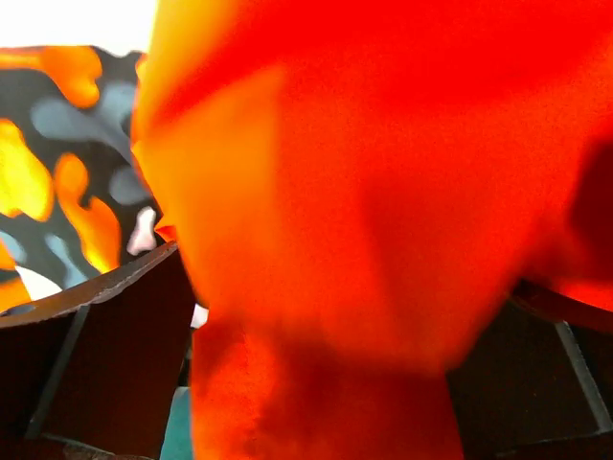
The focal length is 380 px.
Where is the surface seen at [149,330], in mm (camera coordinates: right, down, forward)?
(-47, 29, 98)

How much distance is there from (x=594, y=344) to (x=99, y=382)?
0.319 feet

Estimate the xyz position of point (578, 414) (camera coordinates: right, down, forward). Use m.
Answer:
(0.046, 0.034, 0.065)

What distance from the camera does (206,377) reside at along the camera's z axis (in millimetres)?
126

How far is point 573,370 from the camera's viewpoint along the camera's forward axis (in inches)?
2.58

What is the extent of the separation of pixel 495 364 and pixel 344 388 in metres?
0.048

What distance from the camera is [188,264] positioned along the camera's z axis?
121mm

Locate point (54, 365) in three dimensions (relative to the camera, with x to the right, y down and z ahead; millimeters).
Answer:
(-50, 27, 65)

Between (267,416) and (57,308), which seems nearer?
(57,308)

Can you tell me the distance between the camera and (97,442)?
7.7cm

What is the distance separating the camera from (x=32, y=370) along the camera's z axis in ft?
0.199

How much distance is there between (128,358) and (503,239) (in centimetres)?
10.1

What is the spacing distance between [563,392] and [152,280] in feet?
0.324

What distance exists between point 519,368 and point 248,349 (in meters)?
0.080

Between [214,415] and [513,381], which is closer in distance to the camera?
[513,381]

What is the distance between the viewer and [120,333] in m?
0.084

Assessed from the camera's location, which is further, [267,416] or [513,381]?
[267,416]

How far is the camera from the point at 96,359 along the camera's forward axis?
75 mm

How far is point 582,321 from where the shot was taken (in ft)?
0.222

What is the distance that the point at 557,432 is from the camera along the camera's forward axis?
69mm

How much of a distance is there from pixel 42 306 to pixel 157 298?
0.104ft
